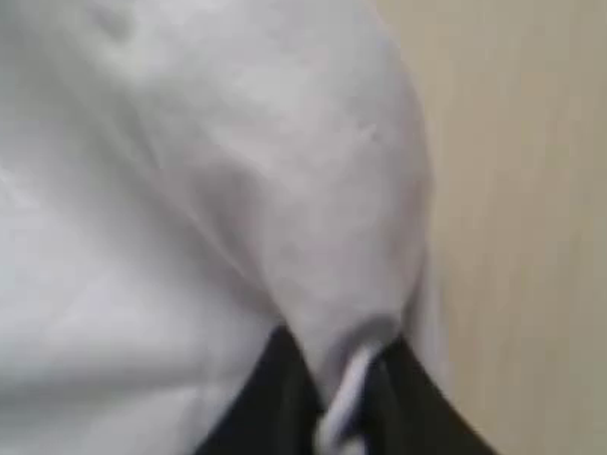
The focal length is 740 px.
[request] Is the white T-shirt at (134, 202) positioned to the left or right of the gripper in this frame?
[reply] Left.
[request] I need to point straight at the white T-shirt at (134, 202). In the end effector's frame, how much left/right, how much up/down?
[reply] It's 3.5 cm left and 2.3 cm up in the gripper's frame.
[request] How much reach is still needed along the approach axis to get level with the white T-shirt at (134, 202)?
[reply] Close to 1.9 cm.
